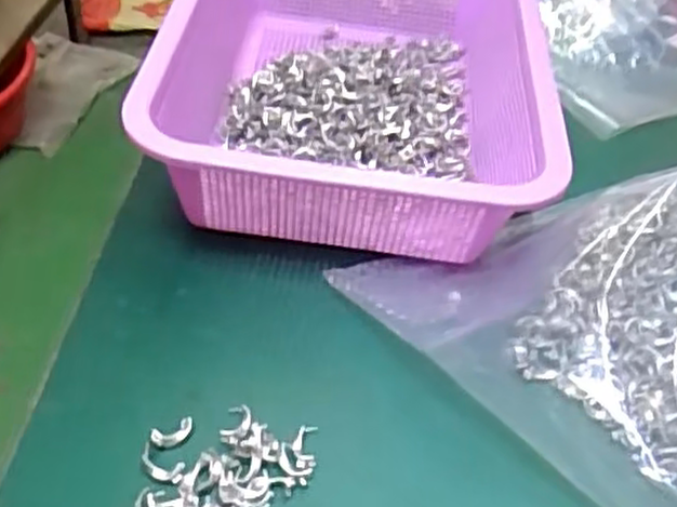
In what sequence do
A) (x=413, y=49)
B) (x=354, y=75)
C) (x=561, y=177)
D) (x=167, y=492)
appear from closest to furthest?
(x=167, y=492)
(x=561, y=177)
(x=354, y=75)
(x=413, y=49)

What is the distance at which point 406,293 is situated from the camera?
430 mm

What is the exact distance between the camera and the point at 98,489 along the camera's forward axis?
342 millimetres

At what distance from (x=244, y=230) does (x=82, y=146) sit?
1228mm

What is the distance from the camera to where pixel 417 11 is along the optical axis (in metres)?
0.606

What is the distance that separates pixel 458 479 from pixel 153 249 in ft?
0.640

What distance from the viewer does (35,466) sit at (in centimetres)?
34.7

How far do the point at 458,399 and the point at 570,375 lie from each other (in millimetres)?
68

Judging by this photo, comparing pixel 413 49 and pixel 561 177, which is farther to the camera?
pixel 413 49

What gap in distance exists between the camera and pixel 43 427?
1.197 feet

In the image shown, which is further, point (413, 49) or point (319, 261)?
point (413, 49)

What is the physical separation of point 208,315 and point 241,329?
0.064 feet

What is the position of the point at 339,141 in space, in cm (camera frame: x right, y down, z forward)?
(0.0, -6.7, 48.4)

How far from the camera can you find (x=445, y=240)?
0.435 metres

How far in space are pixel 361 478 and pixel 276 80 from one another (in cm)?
26.3

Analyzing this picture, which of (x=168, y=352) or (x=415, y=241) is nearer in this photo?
(x=168, y=352)

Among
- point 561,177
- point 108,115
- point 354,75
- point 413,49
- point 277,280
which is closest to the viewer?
point 561,177

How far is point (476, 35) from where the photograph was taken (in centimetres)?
58.4

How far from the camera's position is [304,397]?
1.248 feet

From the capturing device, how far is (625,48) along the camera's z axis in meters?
0.610

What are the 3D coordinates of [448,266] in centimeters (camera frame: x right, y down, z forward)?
(6.0, 0.7, 44.7)

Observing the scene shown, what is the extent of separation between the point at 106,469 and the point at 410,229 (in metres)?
0.189

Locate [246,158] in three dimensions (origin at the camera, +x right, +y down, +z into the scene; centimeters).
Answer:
(-4.3, -4.4, 37.4)
